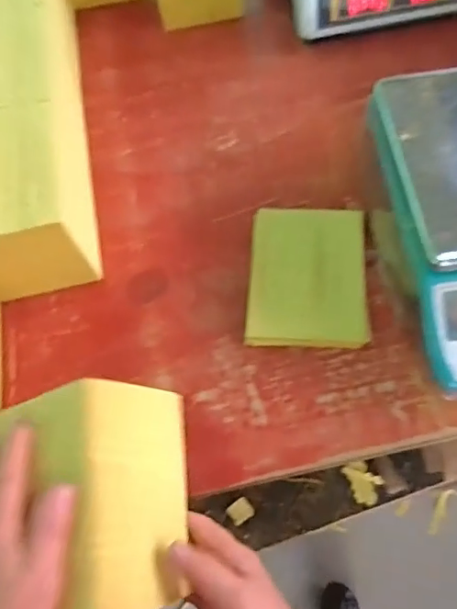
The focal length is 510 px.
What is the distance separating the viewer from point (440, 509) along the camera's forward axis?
1.179 meters

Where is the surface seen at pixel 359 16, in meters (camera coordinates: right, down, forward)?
(0.170, -0.371, 0.681)

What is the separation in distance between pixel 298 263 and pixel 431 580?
0.981 metres

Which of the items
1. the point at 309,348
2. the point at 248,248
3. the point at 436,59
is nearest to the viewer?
the point at 309,348

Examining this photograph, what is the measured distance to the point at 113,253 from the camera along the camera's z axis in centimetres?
58.6

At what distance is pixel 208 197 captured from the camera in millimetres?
614

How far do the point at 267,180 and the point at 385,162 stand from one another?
157 millimetres

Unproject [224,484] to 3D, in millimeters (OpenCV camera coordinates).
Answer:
(-4, 161, 450)

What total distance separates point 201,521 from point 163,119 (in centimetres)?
49.7

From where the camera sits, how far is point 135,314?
54.7 centimetres

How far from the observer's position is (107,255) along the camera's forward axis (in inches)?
23.01

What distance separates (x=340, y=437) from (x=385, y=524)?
883mm

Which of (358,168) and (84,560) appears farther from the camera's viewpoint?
(358,168)

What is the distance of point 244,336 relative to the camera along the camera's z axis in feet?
1.684

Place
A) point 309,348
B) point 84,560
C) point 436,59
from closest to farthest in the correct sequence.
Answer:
point 84,560 → point 309,348 → point 436,59

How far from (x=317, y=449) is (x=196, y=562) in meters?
0.152

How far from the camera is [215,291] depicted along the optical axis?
55.0 centimetres

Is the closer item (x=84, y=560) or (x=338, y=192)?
(x=84, y=560)

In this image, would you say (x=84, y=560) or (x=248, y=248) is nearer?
(x=84, y=560)

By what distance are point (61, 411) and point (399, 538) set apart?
1.084m

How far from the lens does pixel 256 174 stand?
62.1 centimetres

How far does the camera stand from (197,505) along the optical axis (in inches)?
37.30

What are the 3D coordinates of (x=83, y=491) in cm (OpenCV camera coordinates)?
(-9.4, 12.2, 33.2)
